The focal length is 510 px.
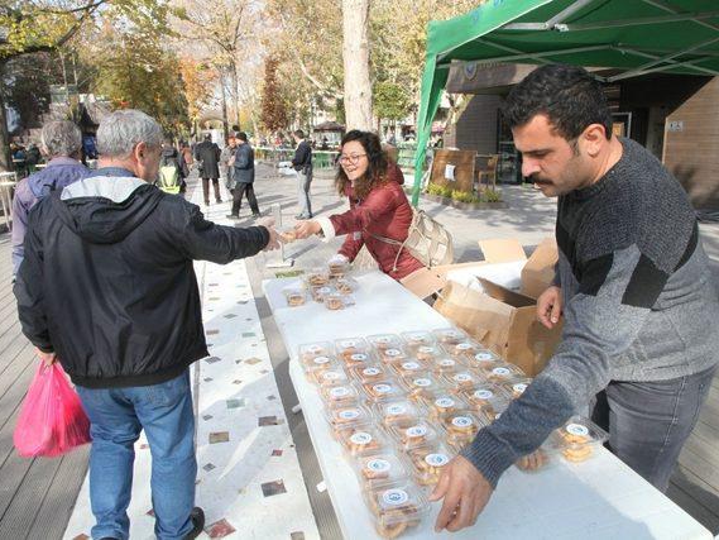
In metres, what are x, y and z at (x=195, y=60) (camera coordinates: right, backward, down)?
(-12.04, -37.64, -15.37)

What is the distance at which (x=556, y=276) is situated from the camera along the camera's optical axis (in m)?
2.07

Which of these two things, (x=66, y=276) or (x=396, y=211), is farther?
(x=396, y=211)

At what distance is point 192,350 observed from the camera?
6.57ft

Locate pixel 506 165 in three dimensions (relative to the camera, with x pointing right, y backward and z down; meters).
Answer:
(4.99, -17.56, -3.57)

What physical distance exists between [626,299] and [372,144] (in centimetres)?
254

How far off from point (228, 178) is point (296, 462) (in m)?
14.6

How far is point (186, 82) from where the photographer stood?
40478 mm

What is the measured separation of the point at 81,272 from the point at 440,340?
1358 mm

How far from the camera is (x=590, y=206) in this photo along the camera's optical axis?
133cm

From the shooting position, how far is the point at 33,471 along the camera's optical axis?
9.52ft

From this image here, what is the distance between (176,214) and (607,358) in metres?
1.39

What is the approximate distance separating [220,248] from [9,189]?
40.2 ft

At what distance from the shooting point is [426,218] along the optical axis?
398 cm

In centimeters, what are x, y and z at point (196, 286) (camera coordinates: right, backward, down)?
(-65, -205, 7)

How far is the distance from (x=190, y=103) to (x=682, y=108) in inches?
1555

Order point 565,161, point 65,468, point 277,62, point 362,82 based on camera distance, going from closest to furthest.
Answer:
point 565,161 → point 65,468 → point 362,82 → point 277,62

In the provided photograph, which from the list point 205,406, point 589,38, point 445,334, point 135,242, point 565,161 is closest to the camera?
point 565,161

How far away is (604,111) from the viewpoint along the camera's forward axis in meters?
1.21

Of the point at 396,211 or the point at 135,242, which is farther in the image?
the point at 396,211

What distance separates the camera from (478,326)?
2.76 metres

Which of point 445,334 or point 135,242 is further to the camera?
point 445,334

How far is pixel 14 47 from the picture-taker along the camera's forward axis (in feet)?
42.3
